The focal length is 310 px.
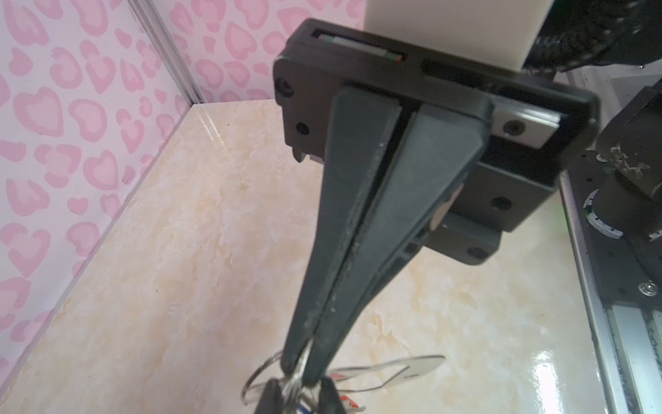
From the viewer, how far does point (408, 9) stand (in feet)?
0.330

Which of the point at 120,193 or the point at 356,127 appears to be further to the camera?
the point at 120,193

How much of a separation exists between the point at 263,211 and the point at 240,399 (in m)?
0.257

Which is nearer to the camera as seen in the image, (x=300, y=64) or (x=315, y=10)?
(x=300, y=64)

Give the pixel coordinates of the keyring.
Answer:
(397,367)

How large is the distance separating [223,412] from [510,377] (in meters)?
0.303

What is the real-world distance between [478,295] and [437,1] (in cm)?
34.1

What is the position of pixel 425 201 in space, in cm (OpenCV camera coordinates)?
(2.4, -0.1, 8.6)

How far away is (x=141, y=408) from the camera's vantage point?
0.345 metres

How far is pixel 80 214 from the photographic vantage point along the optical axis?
512 millimetres

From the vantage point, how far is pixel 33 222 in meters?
0.441

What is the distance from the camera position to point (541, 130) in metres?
0.102

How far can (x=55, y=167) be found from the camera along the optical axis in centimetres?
47.1

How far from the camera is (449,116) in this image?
9.2 cm

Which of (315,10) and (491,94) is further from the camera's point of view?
(315,10)

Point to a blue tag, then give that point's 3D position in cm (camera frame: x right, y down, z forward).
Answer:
(309, 413), at (-0.7, 5.5, 8.6)

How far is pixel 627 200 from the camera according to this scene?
0.336 meters

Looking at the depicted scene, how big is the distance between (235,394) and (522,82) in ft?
1.242

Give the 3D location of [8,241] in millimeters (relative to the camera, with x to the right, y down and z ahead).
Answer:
(-487, 48, 410)
